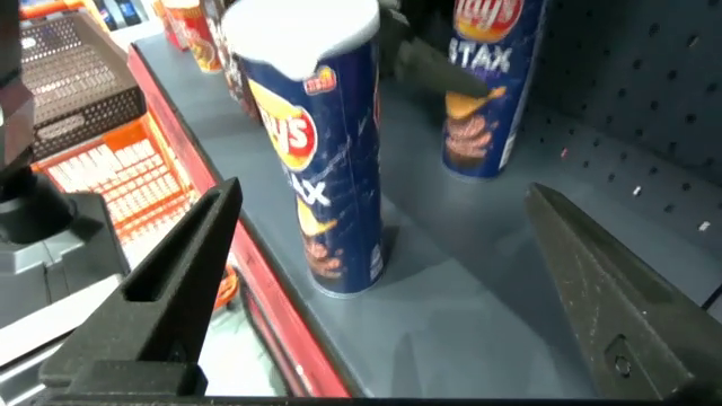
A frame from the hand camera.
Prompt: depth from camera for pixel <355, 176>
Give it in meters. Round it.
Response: 0.21 meters

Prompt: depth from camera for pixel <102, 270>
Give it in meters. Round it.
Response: 0.47 meters

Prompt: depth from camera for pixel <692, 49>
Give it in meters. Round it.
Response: 0.24 meters

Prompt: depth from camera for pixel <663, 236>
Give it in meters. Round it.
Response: 0.30 meters

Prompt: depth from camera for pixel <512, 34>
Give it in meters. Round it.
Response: 0.28 meters

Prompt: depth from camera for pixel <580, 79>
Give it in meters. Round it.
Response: 0.31 meters

